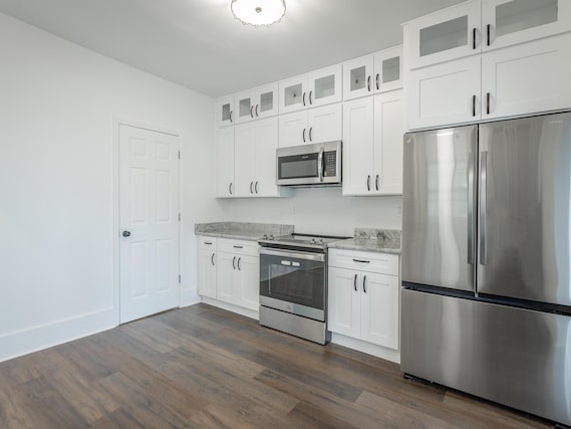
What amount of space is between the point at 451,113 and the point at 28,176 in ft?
11.2

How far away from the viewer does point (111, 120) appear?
314 cm

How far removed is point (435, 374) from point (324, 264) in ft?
3.79

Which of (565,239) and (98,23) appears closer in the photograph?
(565,239)

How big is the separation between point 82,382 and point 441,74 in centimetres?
341

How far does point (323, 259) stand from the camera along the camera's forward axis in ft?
9.45

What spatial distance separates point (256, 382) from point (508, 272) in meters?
1.83

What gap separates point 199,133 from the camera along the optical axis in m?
4.08

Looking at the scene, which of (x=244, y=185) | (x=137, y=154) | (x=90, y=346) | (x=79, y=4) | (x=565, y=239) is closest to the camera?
(x=565, y=239)

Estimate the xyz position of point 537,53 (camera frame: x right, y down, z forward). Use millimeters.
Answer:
(1564, -1000, 2009)

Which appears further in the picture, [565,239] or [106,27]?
[106,27]

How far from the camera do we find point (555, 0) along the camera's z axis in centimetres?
199

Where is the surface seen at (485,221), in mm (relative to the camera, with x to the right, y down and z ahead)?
(1284, 45, 2067)

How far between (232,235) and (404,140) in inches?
84.3

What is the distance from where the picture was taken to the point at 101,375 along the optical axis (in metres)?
2.27

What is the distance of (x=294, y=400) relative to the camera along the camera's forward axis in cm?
206

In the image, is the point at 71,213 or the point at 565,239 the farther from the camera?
the point at 71,213

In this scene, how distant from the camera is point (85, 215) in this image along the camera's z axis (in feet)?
9.68

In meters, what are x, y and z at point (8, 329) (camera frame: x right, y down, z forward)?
(-2.28, 0.94, 2.46)

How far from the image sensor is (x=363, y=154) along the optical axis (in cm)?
306

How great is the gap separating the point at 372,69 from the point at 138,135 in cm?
253

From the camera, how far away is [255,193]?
3881 mm

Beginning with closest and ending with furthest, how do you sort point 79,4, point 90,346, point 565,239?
point 565,239
point 79,4
point 90,346
